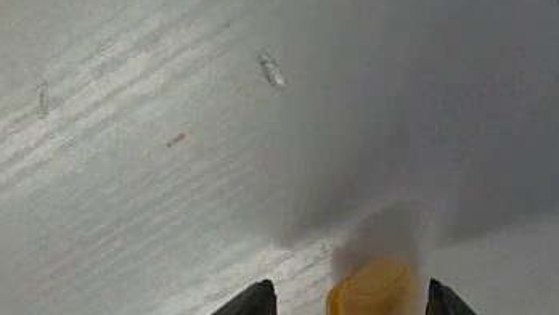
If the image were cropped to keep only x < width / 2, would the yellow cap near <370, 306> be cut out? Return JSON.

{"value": "yes"}

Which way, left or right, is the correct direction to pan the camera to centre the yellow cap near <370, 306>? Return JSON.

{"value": "right"}

